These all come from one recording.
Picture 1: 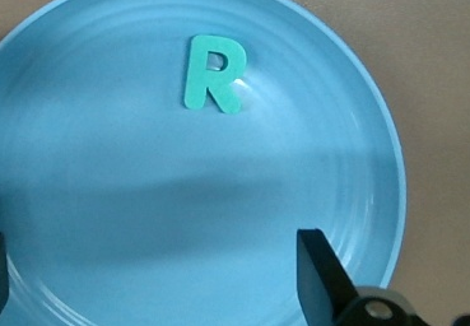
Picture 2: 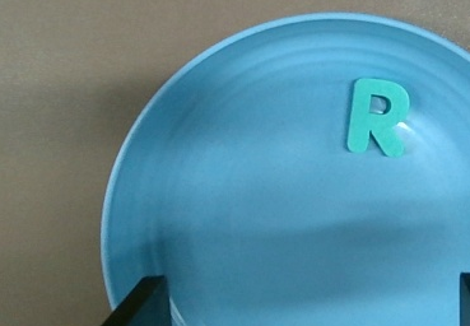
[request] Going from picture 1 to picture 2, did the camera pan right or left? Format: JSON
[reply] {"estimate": "left"}
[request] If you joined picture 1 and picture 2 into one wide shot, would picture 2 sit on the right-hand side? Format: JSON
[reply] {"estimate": "no"}
